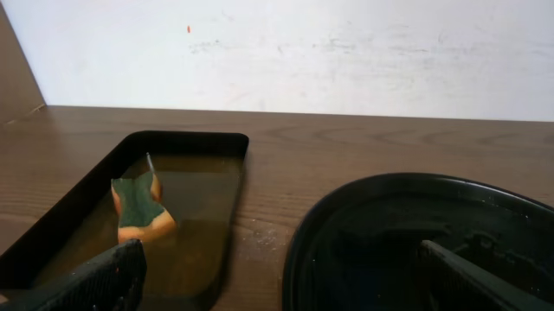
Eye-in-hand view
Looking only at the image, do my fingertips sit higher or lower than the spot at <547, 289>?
In the image, the fingertips appear higher than the spot at <547, 289>.
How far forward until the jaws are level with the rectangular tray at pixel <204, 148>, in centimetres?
33.1 centimetres more.
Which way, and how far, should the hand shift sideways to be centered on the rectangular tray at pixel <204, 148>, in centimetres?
Close to 11.8 centimetres left.
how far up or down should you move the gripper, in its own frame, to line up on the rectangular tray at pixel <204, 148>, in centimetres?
You'd move 11.1 centimetres down.
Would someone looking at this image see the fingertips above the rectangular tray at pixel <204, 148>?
No.
